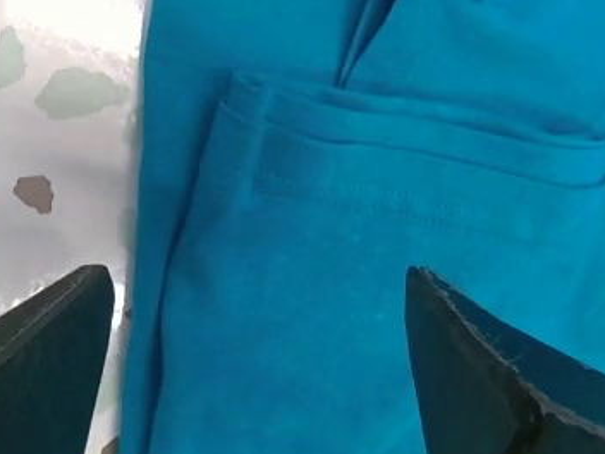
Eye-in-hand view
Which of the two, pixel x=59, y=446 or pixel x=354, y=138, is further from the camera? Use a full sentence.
Of pixel x=59, y=446 and pixel x=354, y=138, the one with the larger depth is pixel x=354, y=138.
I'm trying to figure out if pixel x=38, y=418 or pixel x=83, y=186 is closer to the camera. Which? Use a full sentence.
Comparing pixel x=38, y=418 and pixel x=83, y=186, the smaller distance from the camera belongs to pixel x=38, y=418.
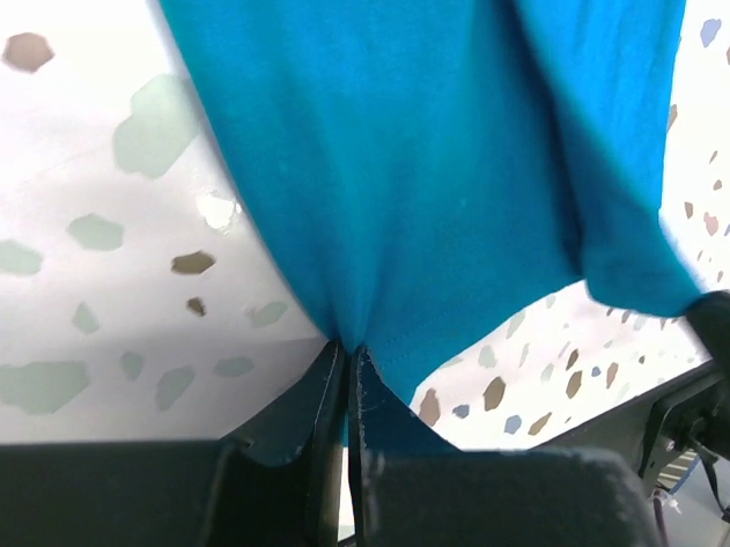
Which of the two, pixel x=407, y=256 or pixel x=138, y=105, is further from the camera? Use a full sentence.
Of pixel x=407, y=256 and pixel x=138, y=105, the one with the larger depth is pixel x=407, y=256.
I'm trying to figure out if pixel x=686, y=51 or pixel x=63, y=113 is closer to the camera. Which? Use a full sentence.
Comparing pixel x=686, y=51 and pixel x=63, y=113, the smaller distance from the camera belongs to pixel x=63, y=113.
